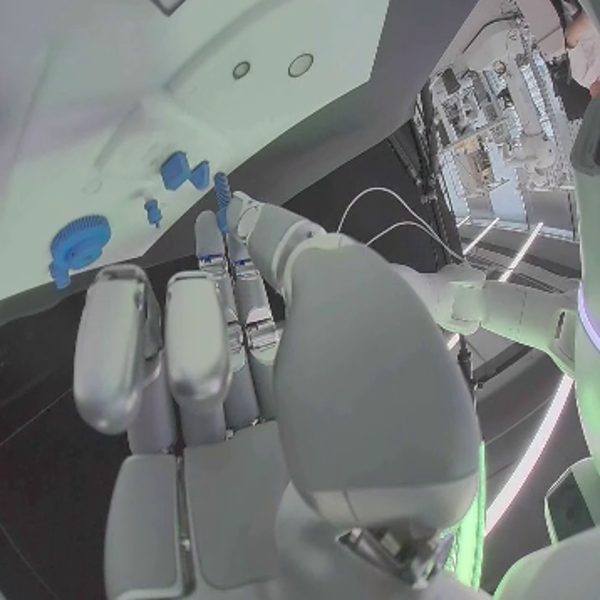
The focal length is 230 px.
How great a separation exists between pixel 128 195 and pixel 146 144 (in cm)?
6.4

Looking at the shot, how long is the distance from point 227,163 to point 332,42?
0.153 meters

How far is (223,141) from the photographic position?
0.605 feet

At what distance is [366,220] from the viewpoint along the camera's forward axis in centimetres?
64.1

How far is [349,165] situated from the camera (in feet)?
2.003

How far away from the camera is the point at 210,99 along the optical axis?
12.4 cm

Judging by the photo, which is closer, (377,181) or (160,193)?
(160,193)

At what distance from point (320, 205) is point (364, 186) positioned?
5.58 inches

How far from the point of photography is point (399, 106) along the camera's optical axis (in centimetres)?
35.3

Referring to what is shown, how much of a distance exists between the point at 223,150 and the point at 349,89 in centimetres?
15.5

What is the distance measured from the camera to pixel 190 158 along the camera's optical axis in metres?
0.172

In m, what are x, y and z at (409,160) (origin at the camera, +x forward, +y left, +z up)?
(0.612, -0.350, 0.351)

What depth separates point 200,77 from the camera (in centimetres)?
10.2

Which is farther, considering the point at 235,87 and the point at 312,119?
the point at 312,119

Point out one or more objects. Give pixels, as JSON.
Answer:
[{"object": "gear", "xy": [77, 240]}, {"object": "thin blue peg", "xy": [220, 196]}]

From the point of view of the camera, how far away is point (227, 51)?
95 mm

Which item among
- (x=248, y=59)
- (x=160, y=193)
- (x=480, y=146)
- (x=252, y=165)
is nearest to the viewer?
(x=248, y=59)

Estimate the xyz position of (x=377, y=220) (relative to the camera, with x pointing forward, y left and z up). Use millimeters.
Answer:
(643, -237, 191)
